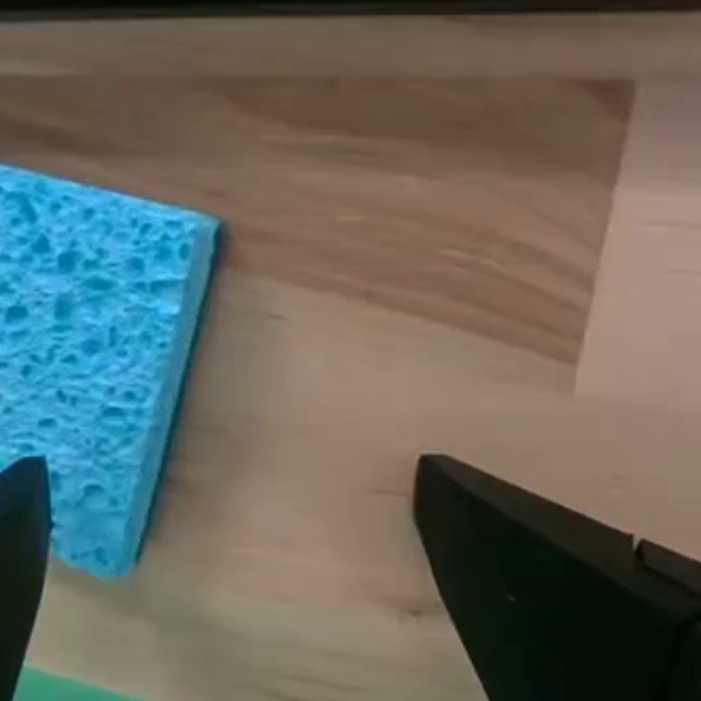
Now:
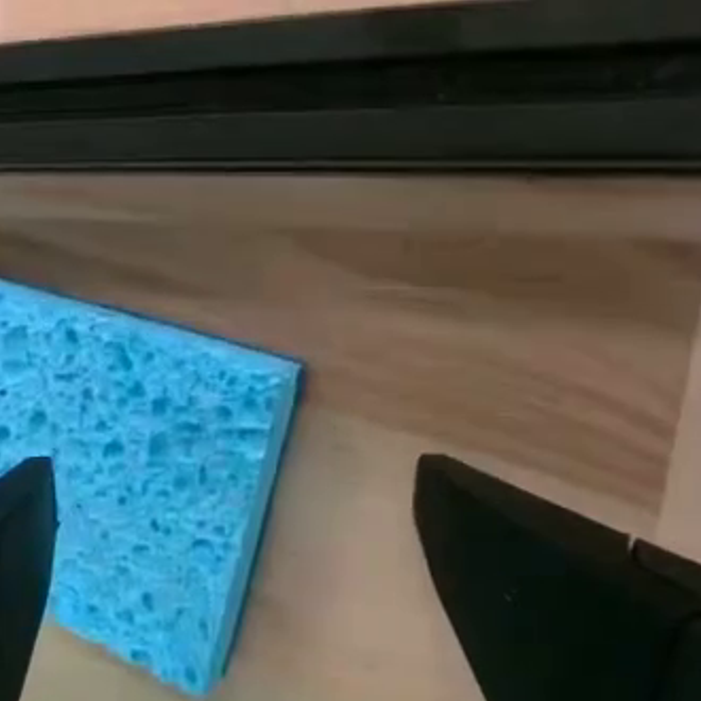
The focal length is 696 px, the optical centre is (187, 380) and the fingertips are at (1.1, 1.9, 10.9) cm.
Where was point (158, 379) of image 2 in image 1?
[65, 231]
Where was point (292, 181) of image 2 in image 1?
[210, 23]
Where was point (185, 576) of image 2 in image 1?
[94, 449]
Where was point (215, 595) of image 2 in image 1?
[127, 468]
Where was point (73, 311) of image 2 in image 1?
out of view
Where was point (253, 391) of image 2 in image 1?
[167, 239]
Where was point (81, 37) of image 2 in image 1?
out of view
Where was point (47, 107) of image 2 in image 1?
out of view
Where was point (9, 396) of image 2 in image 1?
out of view
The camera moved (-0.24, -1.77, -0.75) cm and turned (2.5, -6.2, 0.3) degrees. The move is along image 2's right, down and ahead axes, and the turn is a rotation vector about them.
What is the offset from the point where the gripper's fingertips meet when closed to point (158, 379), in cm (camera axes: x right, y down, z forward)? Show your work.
In image 1: (65, 231)
Lens distortion: small
Corrected for the turn = (65, 231) rotated by (-2.5, 6.2, -0.3) degrees = (141, 265)
Parallax in y = 265 − 379 = -114 px
Pixels from centre = 265 − 380 = -115 px
Depth = (focal length × move down − pixels from centre × move ahead) / parallax = (696 × (-1.77) − (-115) × (-0.75)) / (-114) = (-1231.92 − 86.25) / (-114) = -1318.17 / (-114) = 11.6 cm
Right of the camera = (x − centre x) × depth / focal length = (158 − 187) × 11.6 / 696 = -0.5 cm
Down from the camera = (y − centre y) × depth / focal length = (379 − 380) × 11.6 / 696 = 0.0 cm
Offset = (right, down, depth) − fingertips = (-0.5, 0.0, 11.6) − (1.1, 1.9, 10.9) = (-1.6, -1.9, 0.7) cm
Between the fingers? maybe
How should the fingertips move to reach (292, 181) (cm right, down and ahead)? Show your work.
In image 1: (210, 23)
Lens distortion: small
Corrected for the turn = (210, 23) rotated by (-2.5, 6.2, -0.3) degrees = (283, 57)
Parallax in y = 57 − 181 = -124 px
Pixels from centre = 57 − 380 = -323 px
Depth = (focal length × move down − pixels from centre × move ahead) / parallax = (696 × (-1.77) − (-323) × (-0.75)) / (-124) = (-1231.92 − 242.25) / (-124) = -1474.17 / (-124) = 11.9 cm
Right of the camera = (x − centre x) × depth / focal length = (292 − 187) × 11.9 / 696 = 1.8 cm
Down from the camera = (y − centre y) × depth / focal length = (181 − 380) × 11.9 / 696 = -3.4 cm
Offset = (right, down, depth) − fingertips = (1.8, -3.4, 11.9) − (1.1, 1.9, 10.9) = (0.7, -5.3, 1.0) cm
Between the fingers? no
